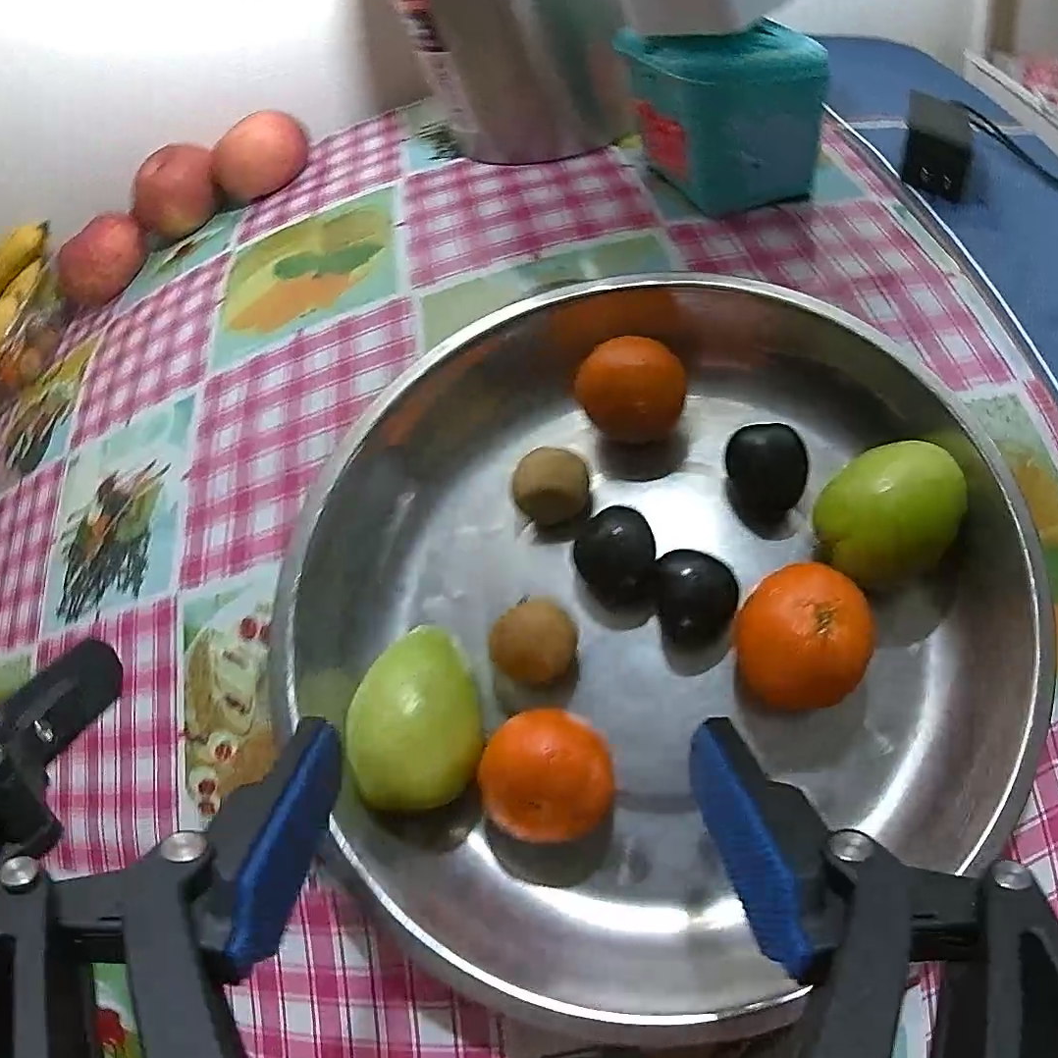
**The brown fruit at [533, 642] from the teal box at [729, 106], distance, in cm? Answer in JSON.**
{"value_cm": 22.5}

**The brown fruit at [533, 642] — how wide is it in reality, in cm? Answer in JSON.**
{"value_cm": 2.5}

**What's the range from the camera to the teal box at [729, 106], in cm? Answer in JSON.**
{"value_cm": 17.9}

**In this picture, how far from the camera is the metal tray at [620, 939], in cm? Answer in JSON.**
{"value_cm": 14.4}

